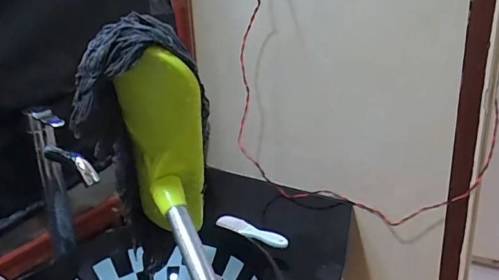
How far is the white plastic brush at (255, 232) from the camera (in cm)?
89.4
